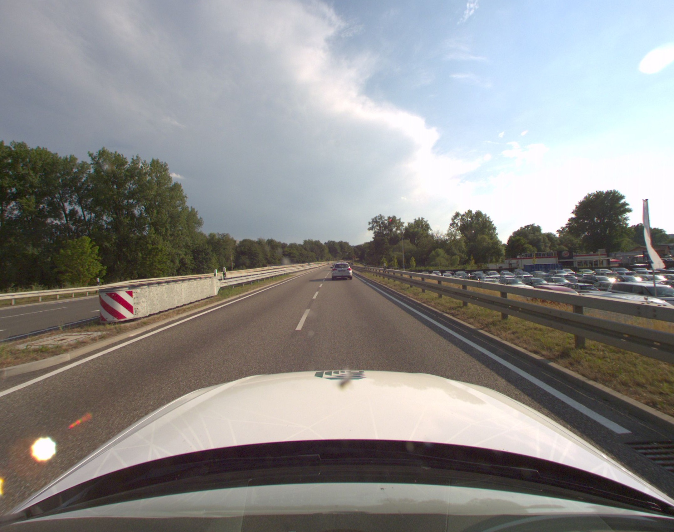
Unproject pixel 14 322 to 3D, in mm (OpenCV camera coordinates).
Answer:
(-11096, 1923, 10447)

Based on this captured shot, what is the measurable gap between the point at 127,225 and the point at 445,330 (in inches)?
3476

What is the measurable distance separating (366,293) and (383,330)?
891 cm

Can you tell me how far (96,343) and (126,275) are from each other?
8522 centimetres

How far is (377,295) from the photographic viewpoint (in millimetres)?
14677

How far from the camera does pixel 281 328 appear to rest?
7242mm

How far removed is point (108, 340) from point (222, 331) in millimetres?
2116

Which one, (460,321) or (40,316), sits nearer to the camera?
(460,321)

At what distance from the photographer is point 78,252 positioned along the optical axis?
3761 cm

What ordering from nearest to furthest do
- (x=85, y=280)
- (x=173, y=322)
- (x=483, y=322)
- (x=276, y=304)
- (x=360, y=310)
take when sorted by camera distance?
(x=483, y=322), (x=173, y=322), (x=360, y=310), (x=276, y=304), (x=85, y=280)

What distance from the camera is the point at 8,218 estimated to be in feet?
232

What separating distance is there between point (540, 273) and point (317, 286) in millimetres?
50109

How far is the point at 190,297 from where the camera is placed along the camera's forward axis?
1098 cm

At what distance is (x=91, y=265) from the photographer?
135ft

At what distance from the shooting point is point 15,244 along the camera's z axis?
68483 mm

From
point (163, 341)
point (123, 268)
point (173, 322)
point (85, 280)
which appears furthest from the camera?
point (123, 268)

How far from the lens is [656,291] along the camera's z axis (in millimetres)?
20394

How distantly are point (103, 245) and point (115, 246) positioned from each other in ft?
10.3

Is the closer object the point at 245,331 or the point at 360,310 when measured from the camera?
the point at 245,331

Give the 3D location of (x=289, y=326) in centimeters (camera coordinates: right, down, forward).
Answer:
(-113, 144, 733)

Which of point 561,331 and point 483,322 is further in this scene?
point 483,322

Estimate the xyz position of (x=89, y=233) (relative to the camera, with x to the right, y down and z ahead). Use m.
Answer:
(-58.90, -7.56, 71.67)

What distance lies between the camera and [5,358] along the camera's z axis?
456 centimetres
